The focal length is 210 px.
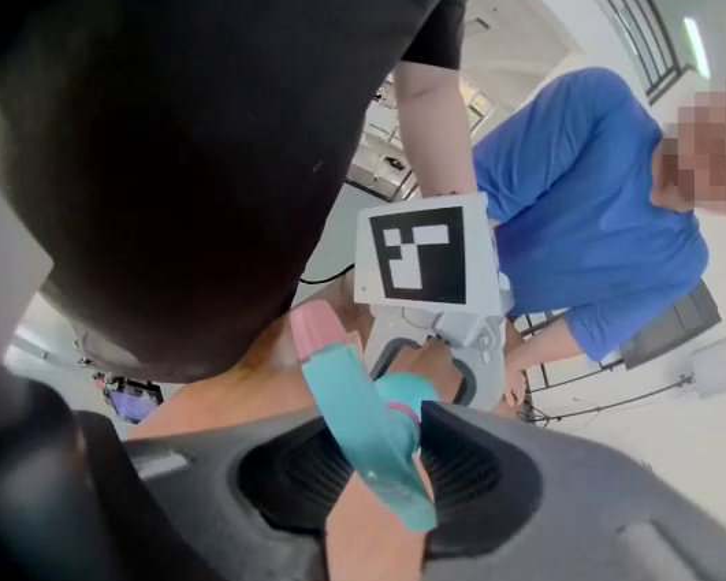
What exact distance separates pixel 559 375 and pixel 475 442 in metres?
1.718

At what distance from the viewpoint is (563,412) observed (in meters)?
0.884

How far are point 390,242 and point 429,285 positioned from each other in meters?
0.031

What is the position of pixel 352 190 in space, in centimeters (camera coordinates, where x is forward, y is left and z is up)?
(198.1, 12.6, 100.1)

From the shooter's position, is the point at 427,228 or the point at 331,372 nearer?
the point at 331,372

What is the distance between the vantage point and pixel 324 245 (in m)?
1.517

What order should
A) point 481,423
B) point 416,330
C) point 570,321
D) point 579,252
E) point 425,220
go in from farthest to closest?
point 570,321, point 579,252, point 416,330, point 425,220, point 481,423

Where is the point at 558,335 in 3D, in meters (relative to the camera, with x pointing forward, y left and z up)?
(0.345, -0.443, -0.104)

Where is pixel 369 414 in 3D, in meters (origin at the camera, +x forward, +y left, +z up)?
(0.075, -0.002, -0.049)

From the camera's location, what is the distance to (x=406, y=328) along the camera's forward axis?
0.526 ft

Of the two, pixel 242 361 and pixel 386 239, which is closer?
pixel 386 239

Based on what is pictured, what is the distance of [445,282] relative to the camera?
98mm

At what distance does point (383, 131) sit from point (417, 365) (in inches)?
85.45

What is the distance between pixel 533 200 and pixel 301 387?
522mm

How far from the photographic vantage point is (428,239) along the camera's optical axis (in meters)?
0.094

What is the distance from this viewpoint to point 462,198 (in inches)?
3.12

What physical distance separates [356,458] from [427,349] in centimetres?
38.4

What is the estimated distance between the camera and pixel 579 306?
32.2 centimetres

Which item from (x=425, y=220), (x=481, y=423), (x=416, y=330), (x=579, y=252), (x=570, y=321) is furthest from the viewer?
(x=570, y=321)

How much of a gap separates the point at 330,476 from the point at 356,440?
0.098ft

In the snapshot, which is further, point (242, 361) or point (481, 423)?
point (242, 361)

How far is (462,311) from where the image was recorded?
0.319 ft

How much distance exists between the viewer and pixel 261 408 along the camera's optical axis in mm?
270
